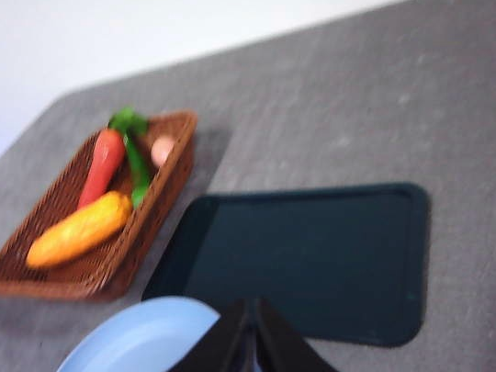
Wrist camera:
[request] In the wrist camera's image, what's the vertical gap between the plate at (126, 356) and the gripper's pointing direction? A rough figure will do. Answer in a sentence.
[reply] I'd say 20 cm down.
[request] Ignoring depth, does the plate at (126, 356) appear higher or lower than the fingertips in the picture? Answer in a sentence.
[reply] In the picture, the plate at (126, 356) appears lower than the fingertips.
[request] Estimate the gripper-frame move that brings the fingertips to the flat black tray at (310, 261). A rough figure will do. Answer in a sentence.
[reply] Measured from the fingertips in the gripper's own frame, the flat black tray at (310, 261) lies 6 cm right, 11 cm down and 23 cm forward.
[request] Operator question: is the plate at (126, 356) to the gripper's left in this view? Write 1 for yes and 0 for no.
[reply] 1
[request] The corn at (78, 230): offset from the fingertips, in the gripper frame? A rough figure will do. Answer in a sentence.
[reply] The hand-frame displacement from the fingertips to the corn at (78, 230) is 20 cm left, 12 cm down and 34 cm forward.
